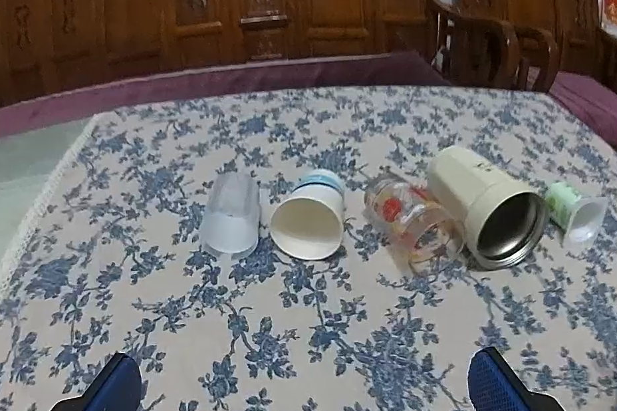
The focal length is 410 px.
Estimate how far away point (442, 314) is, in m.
0.349
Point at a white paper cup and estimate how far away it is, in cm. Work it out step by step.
Pixel: (308, 221)
Edge pixels: (273, 213), (343, 216)
Size in the image = √((343 − 273)² + (216 − 213)²) = 70 px
Physical size ≈ 6.6 cm
Distance = focal length × physical size / size in the image = 410 × 6.6 / 70 = 38.7 cm
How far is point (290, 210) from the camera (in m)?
0.384
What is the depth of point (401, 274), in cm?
38.9
